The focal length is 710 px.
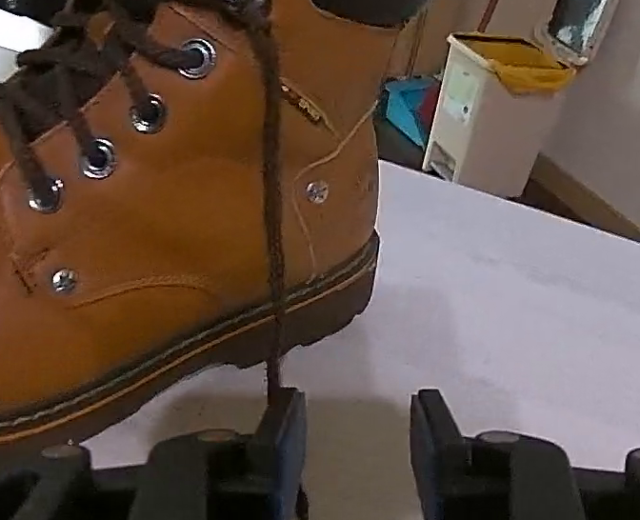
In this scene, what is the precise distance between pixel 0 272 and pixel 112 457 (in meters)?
0.071

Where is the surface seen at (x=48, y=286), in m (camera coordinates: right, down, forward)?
(-0.080, 0.008, 0.198)

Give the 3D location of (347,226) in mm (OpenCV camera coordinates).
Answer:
(10, -12, 262)

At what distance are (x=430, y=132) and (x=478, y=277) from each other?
5.049ft

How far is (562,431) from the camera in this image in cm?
26.7

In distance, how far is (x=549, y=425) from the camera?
270mm

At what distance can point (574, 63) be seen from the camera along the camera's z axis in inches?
65.49

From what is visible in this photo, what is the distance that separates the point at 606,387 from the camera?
0.962 feet

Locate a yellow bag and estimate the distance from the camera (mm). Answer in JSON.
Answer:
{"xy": [515, 64], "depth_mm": 1666}

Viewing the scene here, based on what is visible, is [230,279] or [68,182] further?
[230,279]

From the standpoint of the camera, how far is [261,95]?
199mm

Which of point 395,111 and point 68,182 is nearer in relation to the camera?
point 68,182

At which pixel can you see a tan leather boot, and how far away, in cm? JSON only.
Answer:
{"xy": [49, 225], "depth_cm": 19.4}

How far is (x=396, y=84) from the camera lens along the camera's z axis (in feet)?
6.960

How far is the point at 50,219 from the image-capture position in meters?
0.194

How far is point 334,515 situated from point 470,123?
1.540 m

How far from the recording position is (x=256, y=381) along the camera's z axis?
0.871 ft

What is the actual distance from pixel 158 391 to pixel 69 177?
0.272ft

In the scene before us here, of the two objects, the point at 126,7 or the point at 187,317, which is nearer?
the point at 126,7

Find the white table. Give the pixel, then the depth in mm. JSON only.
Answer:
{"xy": [592, 320], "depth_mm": 331}
